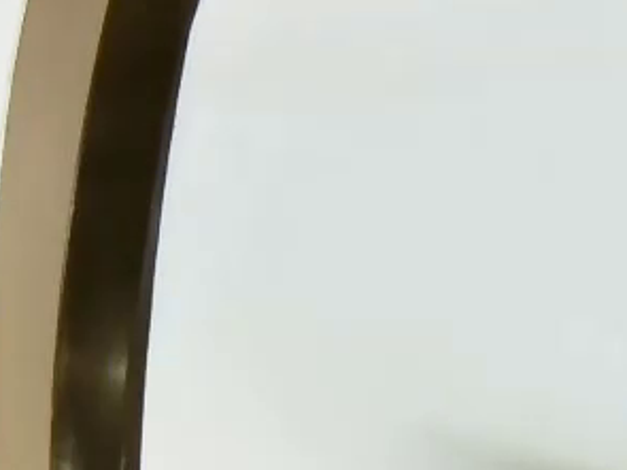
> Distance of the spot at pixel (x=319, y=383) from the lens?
24.0 cm
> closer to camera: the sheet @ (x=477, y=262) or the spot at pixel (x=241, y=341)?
the sheet @ (x=477, y=262)
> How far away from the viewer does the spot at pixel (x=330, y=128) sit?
24.2 cm
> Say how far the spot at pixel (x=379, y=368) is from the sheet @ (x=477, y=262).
4.5 cm
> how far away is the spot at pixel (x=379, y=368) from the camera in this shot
22.6 cm
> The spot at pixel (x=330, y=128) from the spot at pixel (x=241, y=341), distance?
7.8 cm
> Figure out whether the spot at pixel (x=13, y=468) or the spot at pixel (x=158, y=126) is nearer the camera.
the spot at pixel (x=158, y=126)
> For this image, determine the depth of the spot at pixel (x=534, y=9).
20.1 cm
